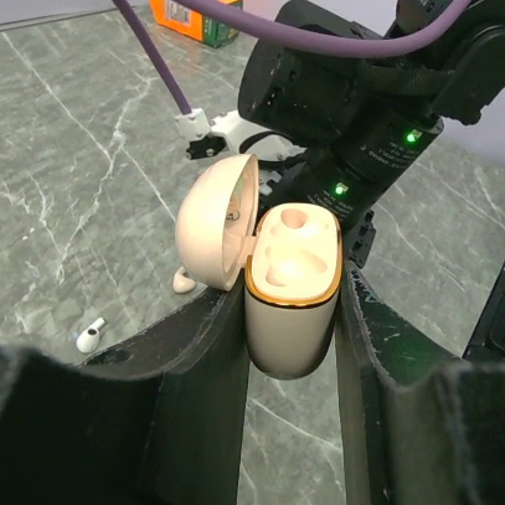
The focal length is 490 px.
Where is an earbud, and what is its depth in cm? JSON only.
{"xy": [88, 341], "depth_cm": 34.8}
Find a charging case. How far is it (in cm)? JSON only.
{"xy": [289, 257], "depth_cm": 12.0}
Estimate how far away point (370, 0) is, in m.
0.75
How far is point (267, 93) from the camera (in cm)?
25.4
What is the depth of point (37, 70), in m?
0.60
